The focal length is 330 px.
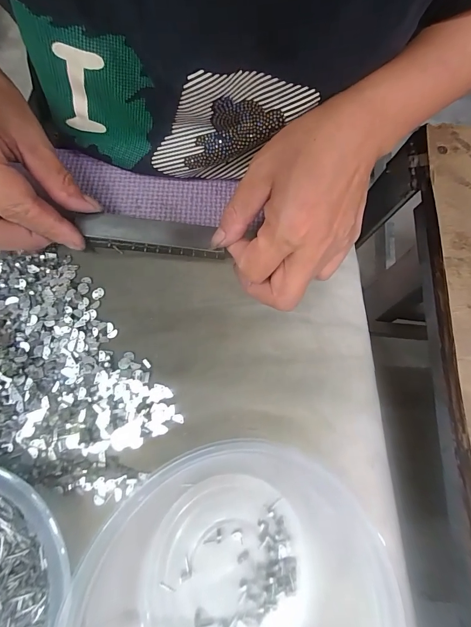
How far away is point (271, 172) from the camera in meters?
0.170

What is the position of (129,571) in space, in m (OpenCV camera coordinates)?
(-0.052, 0.125, 0.201)

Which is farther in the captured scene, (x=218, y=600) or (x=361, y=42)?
(x=218, y=600)

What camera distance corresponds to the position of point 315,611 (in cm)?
20.3

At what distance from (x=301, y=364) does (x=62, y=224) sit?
171 millimetres

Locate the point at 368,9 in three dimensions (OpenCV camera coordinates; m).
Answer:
(0.062, -0.143, 0.127)

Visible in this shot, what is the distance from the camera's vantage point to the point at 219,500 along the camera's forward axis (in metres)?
0.215

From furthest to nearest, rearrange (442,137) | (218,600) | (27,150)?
1. (442,137)
2. (218,600)
3. (27,150)

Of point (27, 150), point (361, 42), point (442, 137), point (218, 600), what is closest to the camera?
point (361, 42)

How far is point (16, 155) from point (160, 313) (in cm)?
12.4

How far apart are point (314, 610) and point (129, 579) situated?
97mm

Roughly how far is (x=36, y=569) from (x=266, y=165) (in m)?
0.220

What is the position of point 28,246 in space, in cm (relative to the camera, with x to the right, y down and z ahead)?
(-12.4, -4.4, 20.5)

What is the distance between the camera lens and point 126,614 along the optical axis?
0.650 ft

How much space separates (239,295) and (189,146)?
0.356 ft

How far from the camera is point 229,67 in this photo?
15.5 cm

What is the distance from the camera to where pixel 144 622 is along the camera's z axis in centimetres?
20.0

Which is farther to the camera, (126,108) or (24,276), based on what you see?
(24,276)

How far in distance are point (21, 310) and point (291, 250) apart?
0.167 m

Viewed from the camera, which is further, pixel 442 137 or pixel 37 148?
pixel 442 137

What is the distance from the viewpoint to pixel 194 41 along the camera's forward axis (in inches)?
5.96

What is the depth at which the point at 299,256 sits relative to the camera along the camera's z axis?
18.0cm

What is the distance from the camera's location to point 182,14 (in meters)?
0.143
